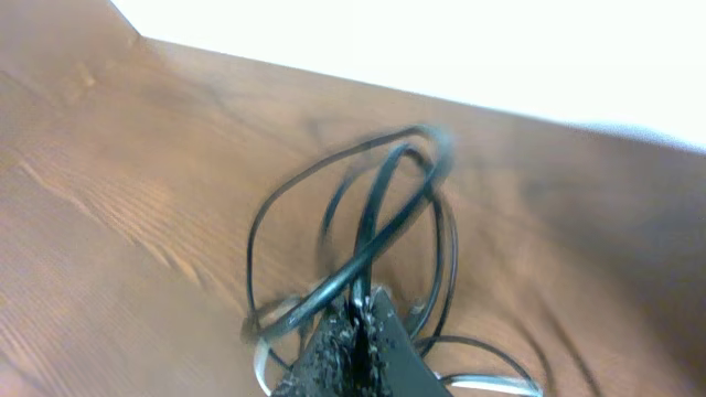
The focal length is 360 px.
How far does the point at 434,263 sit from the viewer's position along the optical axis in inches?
14.41

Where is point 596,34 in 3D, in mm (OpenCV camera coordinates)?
(211, -139, 303)

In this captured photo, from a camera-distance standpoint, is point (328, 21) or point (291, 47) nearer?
point (328, 21)

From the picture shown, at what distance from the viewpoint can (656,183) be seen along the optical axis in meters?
0.346

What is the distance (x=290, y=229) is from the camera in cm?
42.7

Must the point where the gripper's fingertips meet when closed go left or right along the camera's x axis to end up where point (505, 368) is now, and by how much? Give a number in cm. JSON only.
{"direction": "right", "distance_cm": 13.6}

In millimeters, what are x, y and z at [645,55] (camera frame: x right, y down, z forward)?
(249, -119, 298)

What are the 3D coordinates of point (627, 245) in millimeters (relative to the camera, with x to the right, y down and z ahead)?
(257, 45, 328)

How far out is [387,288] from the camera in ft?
1.201

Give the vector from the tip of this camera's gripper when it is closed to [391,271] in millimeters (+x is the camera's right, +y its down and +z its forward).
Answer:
(43, 43, 278)

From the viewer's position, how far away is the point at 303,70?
0.549 meters

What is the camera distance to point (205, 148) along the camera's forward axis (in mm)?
526

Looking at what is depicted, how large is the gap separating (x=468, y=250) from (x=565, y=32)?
21.8 cm

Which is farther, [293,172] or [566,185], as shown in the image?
[293,172]

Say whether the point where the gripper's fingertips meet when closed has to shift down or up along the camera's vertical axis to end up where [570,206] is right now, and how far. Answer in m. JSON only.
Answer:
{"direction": "up", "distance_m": 0.025}

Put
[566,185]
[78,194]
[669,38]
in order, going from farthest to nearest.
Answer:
[78,194], [566,185], [669,38]

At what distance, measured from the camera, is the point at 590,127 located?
0.389m

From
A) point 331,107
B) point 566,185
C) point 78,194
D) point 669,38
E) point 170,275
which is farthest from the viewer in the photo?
point 78,194

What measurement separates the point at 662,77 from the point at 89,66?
0.889 meters

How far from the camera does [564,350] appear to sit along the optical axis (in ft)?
0.998

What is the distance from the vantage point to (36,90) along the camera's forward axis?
0.659 m

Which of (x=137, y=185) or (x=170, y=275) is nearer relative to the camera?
(x=170, y=275)

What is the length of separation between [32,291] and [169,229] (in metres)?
0.212

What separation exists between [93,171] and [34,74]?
260 millimetres

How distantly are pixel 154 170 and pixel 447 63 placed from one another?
436mm

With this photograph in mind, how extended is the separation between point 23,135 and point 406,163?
2.336 ft

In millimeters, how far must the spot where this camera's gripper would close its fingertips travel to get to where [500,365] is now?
277
